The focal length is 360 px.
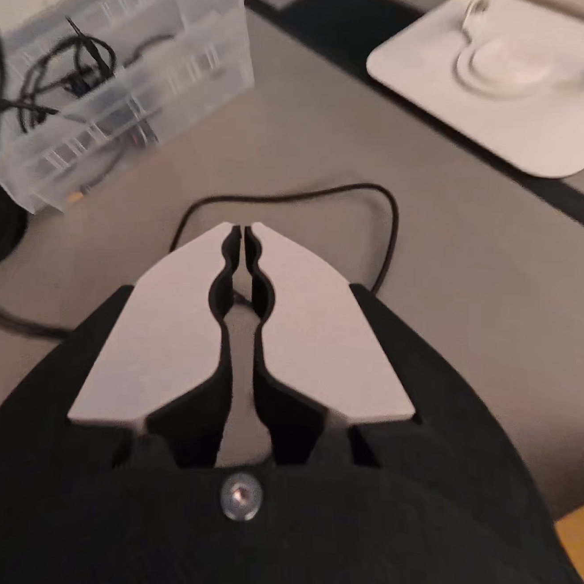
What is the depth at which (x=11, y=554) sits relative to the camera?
45 millimetres

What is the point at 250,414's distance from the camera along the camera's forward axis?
269 mm

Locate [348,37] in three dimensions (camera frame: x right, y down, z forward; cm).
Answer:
(6.3, -30.1, 39.2)

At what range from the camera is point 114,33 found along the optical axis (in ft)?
1.31

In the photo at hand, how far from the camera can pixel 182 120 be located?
36.2 centimetres

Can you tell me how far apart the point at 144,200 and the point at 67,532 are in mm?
354

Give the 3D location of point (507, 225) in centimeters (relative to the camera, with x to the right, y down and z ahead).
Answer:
(16.1, -5.6, 29.3)

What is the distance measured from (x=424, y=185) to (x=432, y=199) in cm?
1.5

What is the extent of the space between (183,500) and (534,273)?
0.29m

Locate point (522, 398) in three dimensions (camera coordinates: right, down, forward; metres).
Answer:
(0.140, 0.062, 0.255)

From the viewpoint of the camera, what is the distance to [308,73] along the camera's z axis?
1.254 feet

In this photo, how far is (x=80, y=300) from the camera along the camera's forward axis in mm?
320

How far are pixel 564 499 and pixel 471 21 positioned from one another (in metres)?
0.41

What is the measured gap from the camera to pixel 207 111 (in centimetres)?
37.2

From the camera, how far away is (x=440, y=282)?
0.28 meters

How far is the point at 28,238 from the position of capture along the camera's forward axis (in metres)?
0.36

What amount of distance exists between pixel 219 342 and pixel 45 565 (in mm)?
44

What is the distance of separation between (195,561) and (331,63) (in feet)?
1.47
